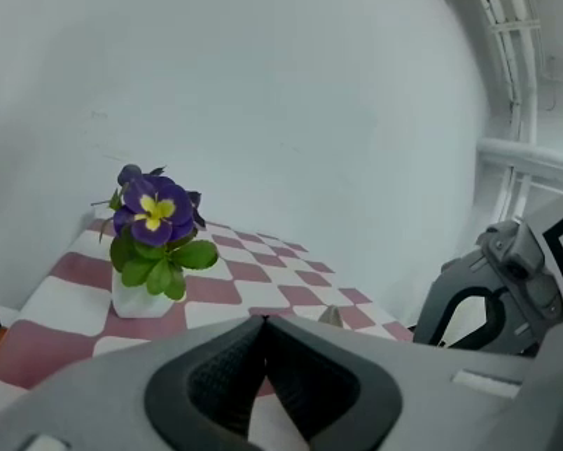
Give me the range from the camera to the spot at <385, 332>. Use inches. About 14.1 in
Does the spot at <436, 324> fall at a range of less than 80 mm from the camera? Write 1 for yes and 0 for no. 0
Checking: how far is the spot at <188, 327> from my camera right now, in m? About 0.207 m
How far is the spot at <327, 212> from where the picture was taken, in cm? About 82.6 cm
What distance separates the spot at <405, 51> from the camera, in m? About 0.764 m
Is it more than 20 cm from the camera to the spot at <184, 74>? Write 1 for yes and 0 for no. 1
